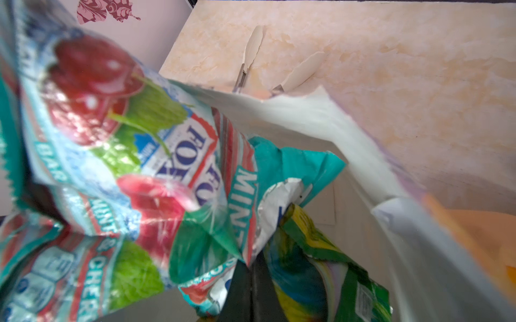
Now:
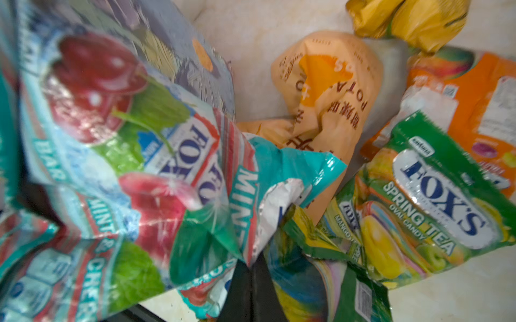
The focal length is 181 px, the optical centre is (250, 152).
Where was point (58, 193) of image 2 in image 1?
moved
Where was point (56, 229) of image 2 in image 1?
moved
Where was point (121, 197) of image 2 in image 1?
moved
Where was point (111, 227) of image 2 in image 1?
moved
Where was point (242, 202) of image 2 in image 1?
moved
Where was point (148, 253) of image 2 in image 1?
moved
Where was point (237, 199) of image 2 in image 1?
moved
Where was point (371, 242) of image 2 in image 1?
out of view
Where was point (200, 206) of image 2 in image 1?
moved
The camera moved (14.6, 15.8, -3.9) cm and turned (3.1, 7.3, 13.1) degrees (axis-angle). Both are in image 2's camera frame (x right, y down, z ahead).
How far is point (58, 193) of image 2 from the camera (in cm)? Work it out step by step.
Same point in image 1: it moved, so can't triangulate
Depth by eye ≈ 6.2 cm
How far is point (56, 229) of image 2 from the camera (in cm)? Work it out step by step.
Same point in image 1: it moved, so can't triangulate
Depth by eye ≈ 6.7 cm
